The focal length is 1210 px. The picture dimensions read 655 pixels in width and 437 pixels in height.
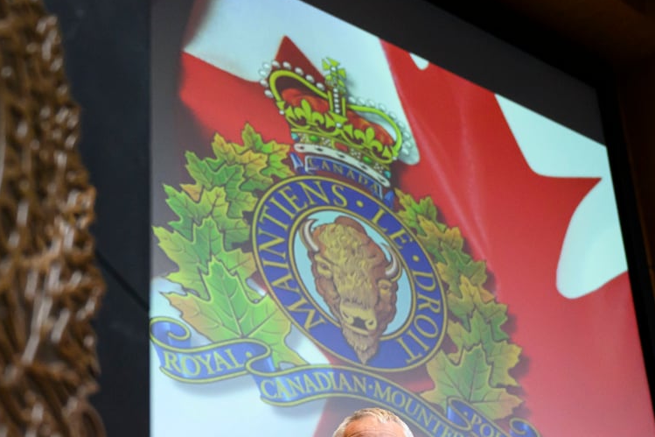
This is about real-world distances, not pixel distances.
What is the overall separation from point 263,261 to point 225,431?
0.54 metres

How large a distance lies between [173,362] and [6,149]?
6.93ft

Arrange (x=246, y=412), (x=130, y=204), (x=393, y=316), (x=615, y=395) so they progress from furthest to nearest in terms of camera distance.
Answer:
(x=615, y=395) → (x=393, y=316) → (x=246, y=412) → (x=130, y=204)

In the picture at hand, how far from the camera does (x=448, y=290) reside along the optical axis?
12.2 feet

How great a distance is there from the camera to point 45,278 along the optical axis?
758 millimetres

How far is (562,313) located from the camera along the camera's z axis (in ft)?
13.5

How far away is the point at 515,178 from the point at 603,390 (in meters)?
0.79

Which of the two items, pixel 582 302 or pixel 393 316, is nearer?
pixel 393 316

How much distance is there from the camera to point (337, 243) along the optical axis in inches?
135

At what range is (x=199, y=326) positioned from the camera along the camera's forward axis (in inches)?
115

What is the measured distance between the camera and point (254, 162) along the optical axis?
3.33 meters

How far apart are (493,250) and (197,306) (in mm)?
1348

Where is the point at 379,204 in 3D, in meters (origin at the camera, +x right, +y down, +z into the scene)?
(0.16, -0.04, 3.65)

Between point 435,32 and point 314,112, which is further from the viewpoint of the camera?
point 435,32

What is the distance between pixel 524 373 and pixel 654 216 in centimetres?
127

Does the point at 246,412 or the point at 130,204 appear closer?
the point at 130,204

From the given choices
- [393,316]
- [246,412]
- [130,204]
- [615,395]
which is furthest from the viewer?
[615,395]

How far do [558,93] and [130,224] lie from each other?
388 centimetres

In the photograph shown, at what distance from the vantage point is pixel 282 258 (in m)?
3.27

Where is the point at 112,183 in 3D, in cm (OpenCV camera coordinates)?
(-17, -3, 96)

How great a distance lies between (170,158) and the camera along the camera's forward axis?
122 inches

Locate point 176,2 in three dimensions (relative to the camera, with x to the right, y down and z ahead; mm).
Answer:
(-415, -592, 3361)

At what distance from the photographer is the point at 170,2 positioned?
11.0ft
